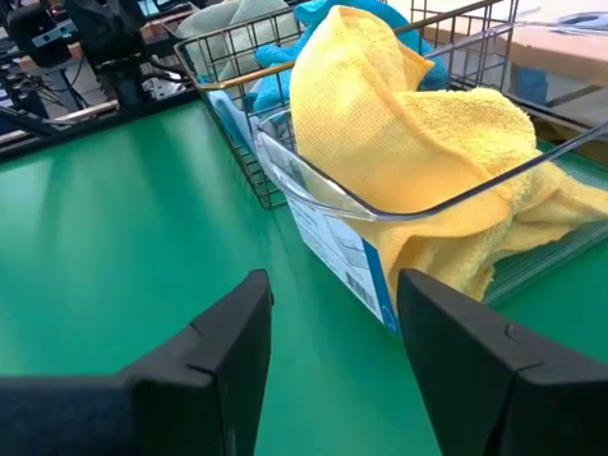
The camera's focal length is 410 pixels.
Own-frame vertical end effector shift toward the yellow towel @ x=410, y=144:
Up
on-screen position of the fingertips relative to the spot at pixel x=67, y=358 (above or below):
Above
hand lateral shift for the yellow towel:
Right 47 millimeters
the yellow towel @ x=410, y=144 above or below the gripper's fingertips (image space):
Above
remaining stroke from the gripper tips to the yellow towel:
111 millimeters
